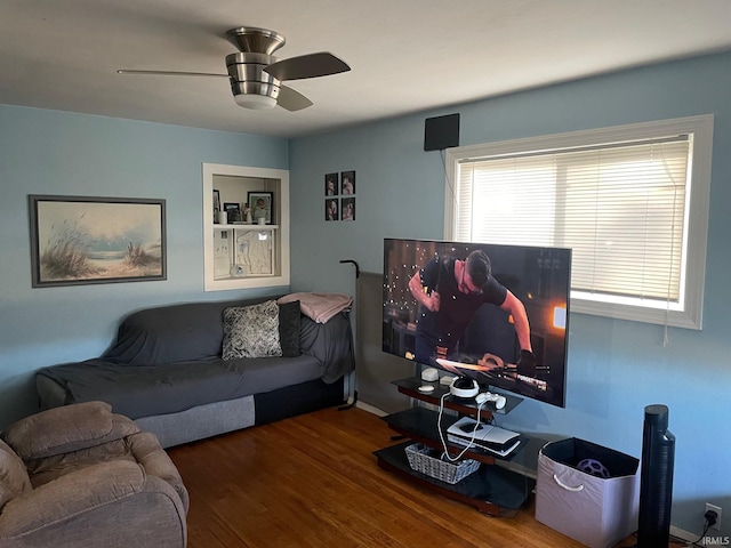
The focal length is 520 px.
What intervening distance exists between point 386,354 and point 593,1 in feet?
9.26

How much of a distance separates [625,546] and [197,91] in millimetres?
3346

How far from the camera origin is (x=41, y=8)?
1906mm

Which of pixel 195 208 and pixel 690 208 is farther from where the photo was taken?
pixel 195 208

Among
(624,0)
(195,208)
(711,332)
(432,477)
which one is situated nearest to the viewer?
(624,0)

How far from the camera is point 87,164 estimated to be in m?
3.88

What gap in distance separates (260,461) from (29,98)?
2781 millimetres

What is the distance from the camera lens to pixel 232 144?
460 cm

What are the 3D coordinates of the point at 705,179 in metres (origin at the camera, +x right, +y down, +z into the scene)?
(1.54, -0.43, 2.36)

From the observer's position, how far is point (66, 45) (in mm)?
2295

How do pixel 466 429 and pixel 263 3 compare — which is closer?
pixel 263 3

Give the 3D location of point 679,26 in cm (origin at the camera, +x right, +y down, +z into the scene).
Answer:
(121, -95, 201)

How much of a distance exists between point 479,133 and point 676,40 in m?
1.28

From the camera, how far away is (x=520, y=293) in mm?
2664

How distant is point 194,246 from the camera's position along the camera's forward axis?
445 centimetres

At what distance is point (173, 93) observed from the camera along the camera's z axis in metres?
3.15

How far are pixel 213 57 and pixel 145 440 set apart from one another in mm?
1906

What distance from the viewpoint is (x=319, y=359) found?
413 cm

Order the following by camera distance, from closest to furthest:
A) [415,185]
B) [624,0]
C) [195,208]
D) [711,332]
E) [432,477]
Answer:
[624,0] < [711,332] < [432,477] < [415,185] < [195,208]

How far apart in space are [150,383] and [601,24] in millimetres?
3174

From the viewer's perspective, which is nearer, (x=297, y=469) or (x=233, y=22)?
(x=233, y=22)

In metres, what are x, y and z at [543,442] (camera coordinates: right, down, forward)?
(1.04, 0.99, 3.06)

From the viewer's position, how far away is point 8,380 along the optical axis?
3635 mm
